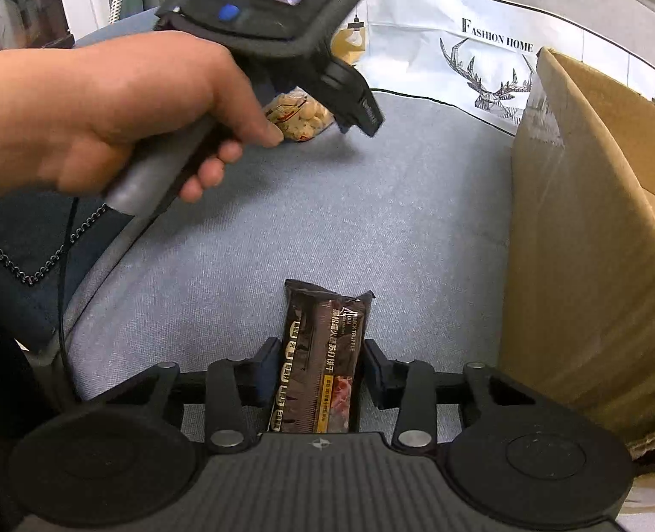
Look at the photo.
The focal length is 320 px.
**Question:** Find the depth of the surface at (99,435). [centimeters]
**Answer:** The distance from the camera to the surface at (99,435) is 4.7 centimeters.

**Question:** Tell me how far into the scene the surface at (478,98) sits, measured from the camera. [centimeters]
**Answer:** The depth of the surface at (478,98) is 39.4 centimeters.

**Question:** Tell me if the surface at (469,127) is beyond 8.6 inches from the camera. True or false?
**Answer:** true

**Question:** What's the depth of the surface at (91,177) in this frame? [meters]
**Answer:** The camera sees the surface at (91,177) at a depth of 0.100 meters.

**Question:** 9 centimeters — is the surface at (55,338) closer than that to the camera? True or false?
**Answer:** false

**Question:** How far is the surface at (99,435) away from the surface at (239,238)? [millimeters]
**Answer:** The distance separating the surface at (99,435) and the surface at (239,238) is roughly 191 millimeters.

